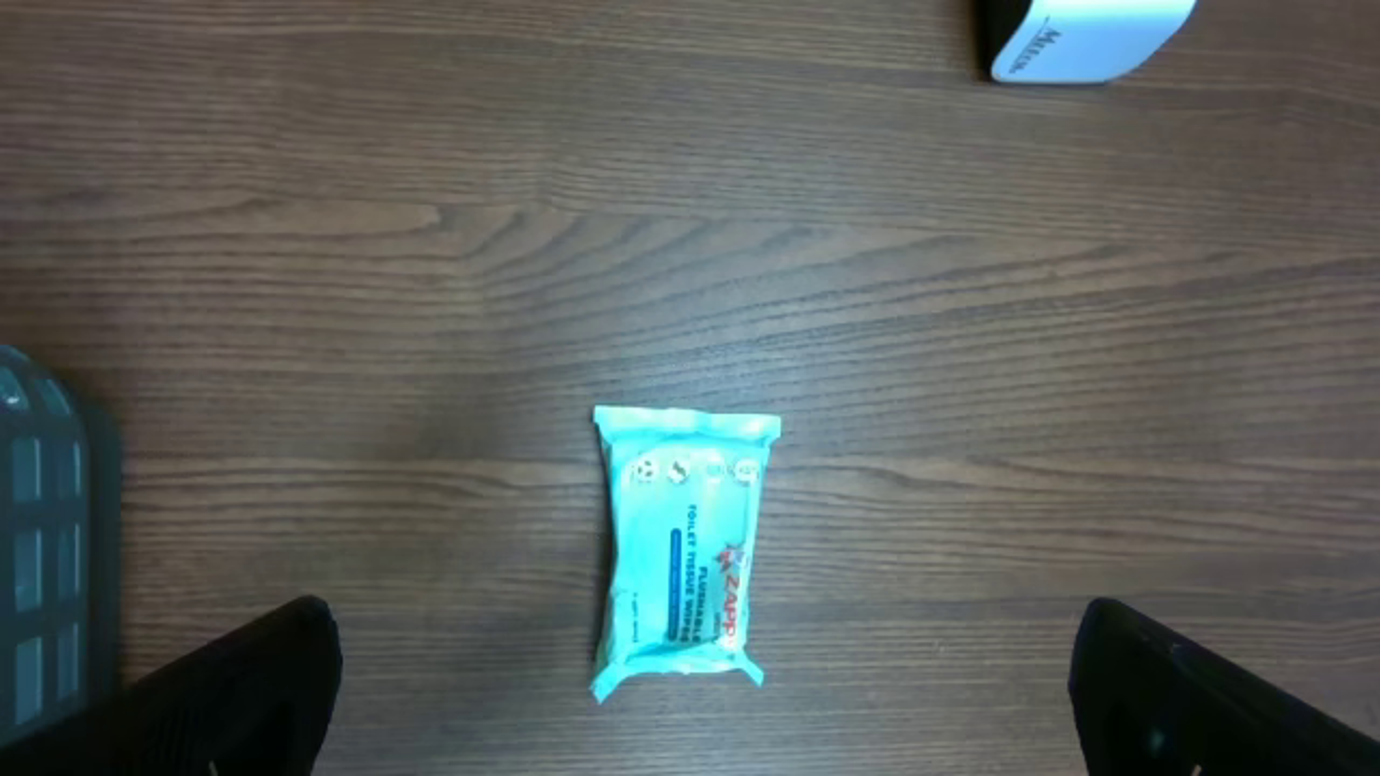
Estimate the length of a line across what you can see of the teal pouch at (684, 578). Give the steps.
True size ≈ 12.0 cm
Edge pixels: (683, 672), (688, 409)
Size in the image = √((688 - 683)² + (672 - 409)²) = 263 px
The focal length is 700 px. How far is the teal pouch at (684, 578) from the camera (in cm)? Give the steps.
Depth = focal length · true size / size in the image = 700 · 12.0 / 263 = 31.9 cm
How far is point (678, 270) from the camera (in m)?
0.351
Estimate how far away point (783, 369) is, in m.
0.355
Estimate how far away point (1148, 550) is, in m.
0.377
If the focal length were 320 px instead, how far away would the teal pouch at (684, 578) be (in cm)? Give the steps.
Depth = focal length · true size / size in the image = 320 · 12.0 / 263 = 14.6 cm
